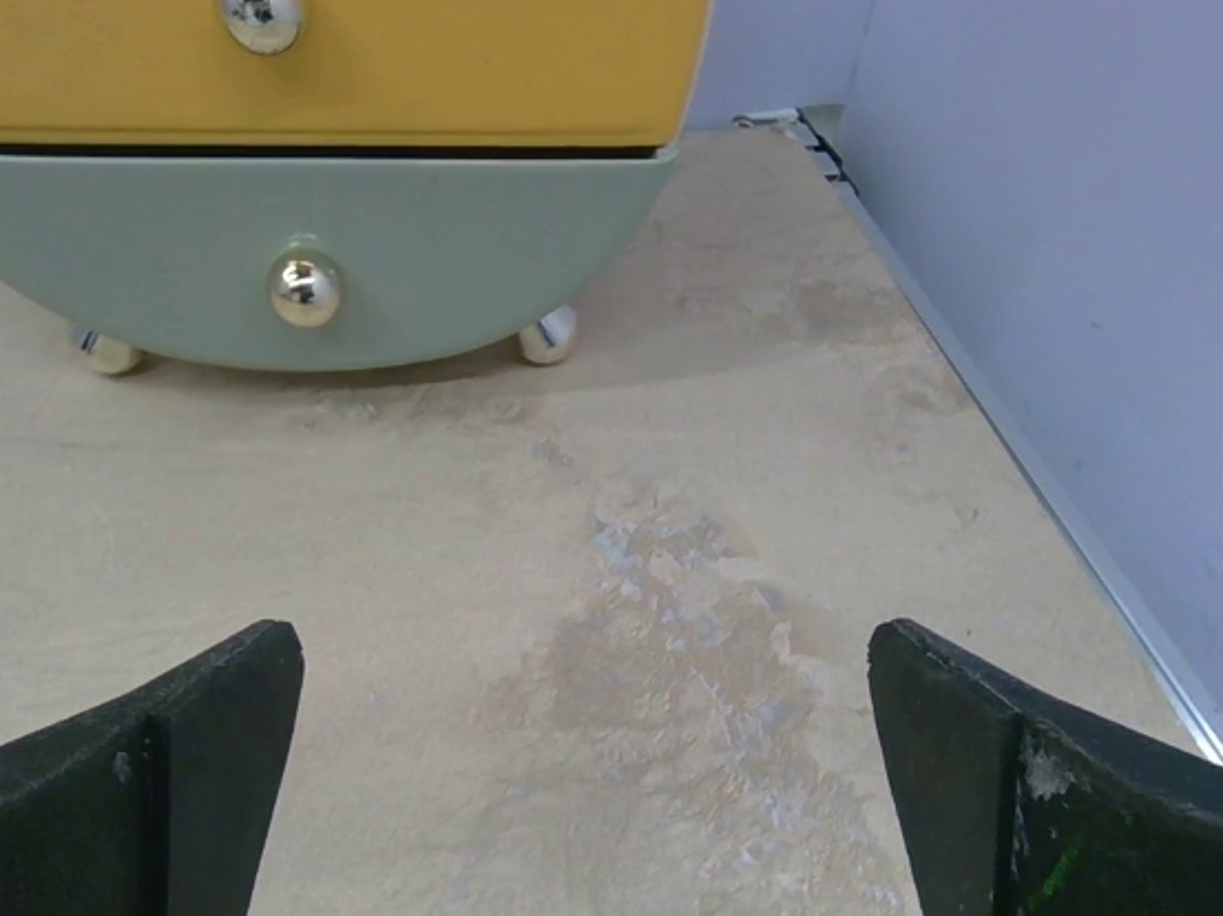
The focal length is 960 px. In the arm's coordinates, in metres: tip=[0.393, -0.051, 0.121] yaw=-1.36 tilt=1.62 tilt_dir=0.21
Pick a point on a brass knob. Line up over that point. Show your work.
Brass knob: pixel (304, 286)
Going straight down, the gripper lands at: (563, 905)
Error right in the image ≈ -0.080 m
Error up in the image ≈ 0.153 m
Image right, in the arm's axes = (cos(yaw), sin(yaw)) = (cos(-1.36), sin(-1.36)) = (0.209, -0.978)
Image up, in the arm's axes = (-sin(yaw), cos(yaw)) = (0.978, 0.209)
Move = error right · image right + error up · image up = -0.080 · (0.209, -0.978) + 0.153 · (0.978, 0.209) = (0.133, 0.110) m
Target = tip + move = (0.393, -0.051) + (0.133, 0.110) = (0.526, 0.059) m
Length of the move = √(0.133² + 0.110²) = 0.173 m
Already lined up (within 0.02 m)? 0.173 ≥ 0.02, so no
